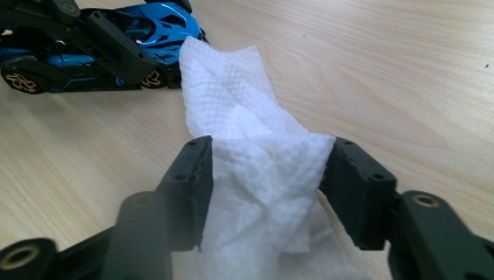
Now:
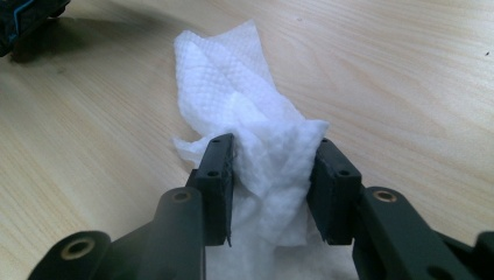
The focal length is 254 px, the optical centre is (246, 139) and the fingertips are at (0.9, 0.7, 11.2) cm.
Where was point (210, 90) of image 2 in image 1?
[214, 107]
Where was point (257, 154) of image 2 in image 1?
[263, 164]
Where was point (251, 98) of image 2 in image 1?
[254, 112]
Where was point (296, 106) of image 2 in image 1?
[298, 120]
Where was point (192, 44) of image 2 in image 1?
[195, 61]
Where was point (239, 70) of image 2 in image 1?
[242, 87]
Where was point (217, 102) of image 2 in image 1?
[221, 118]
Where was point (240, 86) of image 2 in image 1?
[244, 102]
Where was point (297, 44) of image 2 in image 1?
[302, 60]
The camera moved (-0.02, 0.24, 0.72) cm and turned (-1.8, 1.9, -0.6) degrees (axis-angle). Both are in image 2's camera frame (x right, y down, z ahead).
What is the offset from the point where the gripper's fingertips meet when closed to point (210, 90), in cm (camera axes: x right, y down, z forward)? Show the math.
Same point in image 1: (214, 107)
Lens distortion: small
Corrected for the turn = (214, 107) rotated by (1.8, -1.9, 0.6) degrees = (206, 98)
Parallax in y = 98 - 90 = 8 px, too small to triangulate
Depth by eye ~ 11.5 cm
Right of the camera = (x - centre x) * depth / focal length = (210 - 246) * 11.5 / 254 = -1.6 cm
Down from the camera = (y - centre y) * depth / focal length = (90 - 139) * 11.5 / 254 = -2.2 cm
Offset = (right, down, depth) - fingertips = (-1.6, -2.2, 11.5) - (0.9, 0.7, 11.2) = (-2.5, -2.9, 0.3) cm
Would closing now pinch that exact spot? no
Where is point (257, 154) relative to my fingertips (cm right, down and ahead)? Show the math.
Same point in image 1: (263, 164)
Lens distortion: small
Corrected for the turn = (263, 164) rotated by (1.8, -1.9, 0.6) degrees = (254, 156)
Parallax in x = 254 - 257 = -3 px, too small to triangulate
Depth by eye ~ 8.9 cm
Right of the camera = (x - centre x) * depth / focal length = (257 - 246) * 8.9 / 254 = 0.4 cm
Down from the camera = (y - centre y) * depth / focal length = (154 - 139) * 8.9 / 254 = 0.5 cm
Offset = (right, down, depth) - fingertips = (0.4, 0.5, 8.9) - (0.9, 0.7, 11.2) = (-0.5, -0.2, -2.3) cm
Would closing now pinch that exact spot? yes
